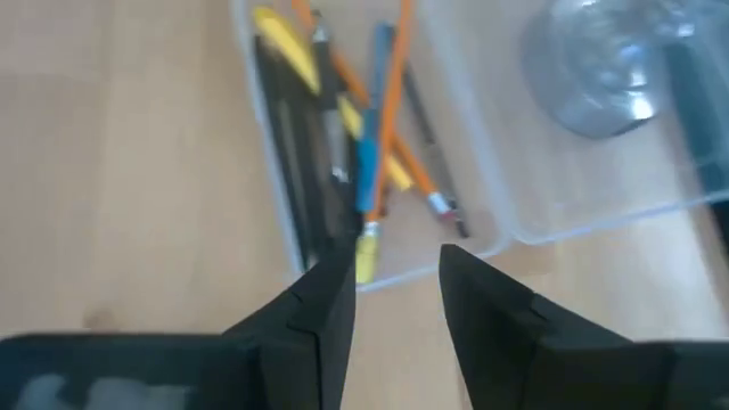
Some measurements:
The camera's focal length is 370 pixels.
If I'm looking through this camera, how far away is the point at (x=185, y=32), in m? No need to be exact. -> ~0.23m
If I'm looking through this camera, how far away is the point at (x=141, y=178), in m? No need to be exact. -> ~0.19m
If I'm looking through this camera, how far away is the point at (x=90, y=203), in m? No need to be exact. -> ~0.18m
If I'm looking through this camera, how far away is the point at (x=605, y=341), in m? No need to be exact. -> ~0.06m
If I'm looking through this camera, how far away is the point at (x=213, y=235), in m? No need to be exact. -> ~0.20m
